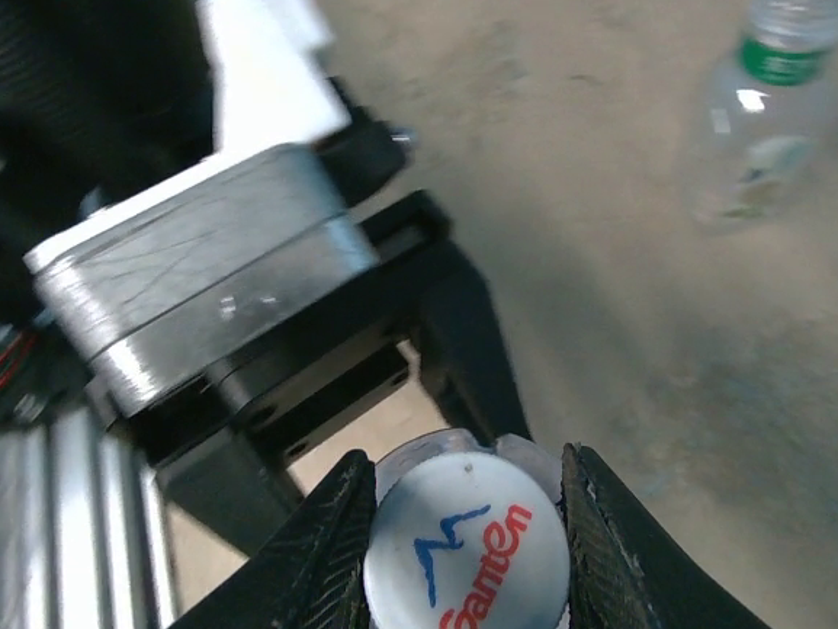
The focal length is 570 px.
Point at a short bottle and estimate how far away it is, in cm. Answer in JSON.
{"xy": [767, 106], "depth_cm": 27.4}
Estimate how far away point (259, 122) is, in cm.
9.0
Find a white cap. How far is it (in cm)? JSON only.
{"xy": [466, 558], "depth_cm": 8.1}
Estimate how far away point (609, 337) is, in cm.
34.0
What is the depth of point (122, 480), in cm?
34.0
